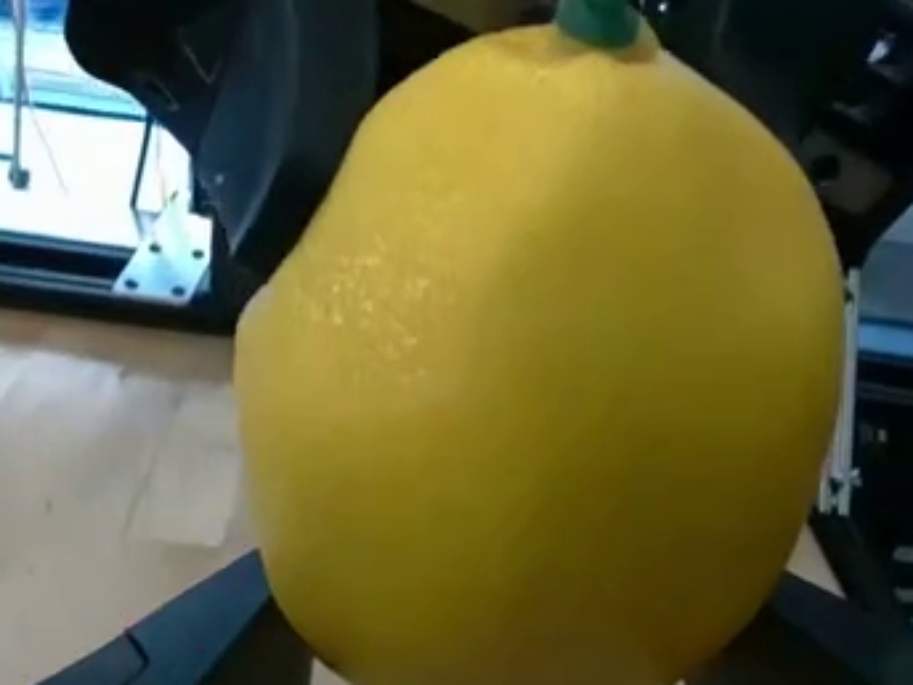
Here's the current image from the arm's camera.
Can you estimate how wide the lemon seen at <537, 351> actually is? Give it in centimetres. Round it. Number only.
6

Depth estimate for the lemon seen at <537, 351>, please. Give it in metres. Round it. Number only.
0.06

